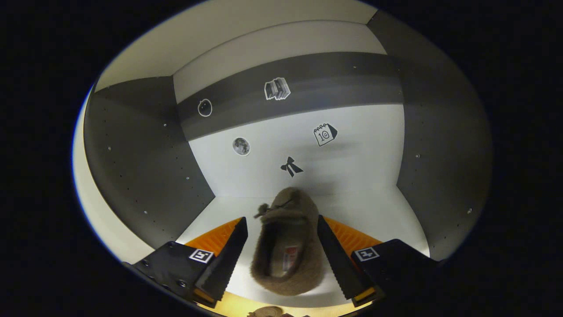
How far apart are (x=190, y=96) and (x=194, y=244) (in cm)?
33.5

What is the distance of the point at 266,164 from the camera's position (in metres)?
0.289

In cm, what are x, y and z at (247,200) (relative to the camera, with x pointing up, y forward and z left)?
(-12.1, 33.7, 8.8)

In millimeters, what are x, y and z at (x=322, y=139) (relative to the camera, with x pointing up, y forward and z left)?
(38, 242, -74)

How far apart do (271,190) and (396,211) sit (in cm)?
27.6

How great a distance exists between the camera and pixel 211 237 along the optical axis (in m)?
0.089

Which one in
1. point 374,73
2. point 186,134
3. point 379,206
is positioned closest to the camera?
point 374,73

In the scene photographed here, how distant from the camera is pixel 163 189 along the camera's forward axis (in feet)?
0.711

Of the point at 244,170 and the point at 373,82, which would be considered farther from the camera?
the point at 244,170

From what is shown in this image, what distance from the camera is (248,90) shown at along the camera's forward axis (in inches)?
8.99

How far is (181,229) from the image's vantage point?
0.746ft

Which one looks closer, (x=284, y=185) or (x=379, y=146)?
(x=379, y=146)

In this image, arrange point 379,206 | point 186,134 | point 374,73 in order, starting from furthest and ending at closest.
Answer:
point 186,134
point 379,206
point 374,73

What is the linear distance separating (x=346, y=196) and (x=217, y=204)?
32.9 cm

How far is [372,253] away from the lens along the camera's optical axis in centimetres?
5.5

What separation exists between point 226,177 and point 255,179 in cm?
8.0

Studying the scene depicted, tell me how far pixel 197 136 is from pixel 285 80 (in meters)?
0.241

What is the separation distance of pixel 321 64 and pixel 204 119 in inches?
10.61

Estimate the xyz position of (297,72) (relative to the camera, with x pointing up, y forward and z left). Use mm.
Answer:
(167, 199, -28)

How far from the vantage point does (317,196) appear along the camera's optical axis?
293 millimetres

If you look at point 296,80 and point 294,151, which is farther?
point 294,151

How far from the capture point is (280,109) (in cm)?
23.4

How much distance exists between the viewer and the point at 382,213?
19.2 centimetres
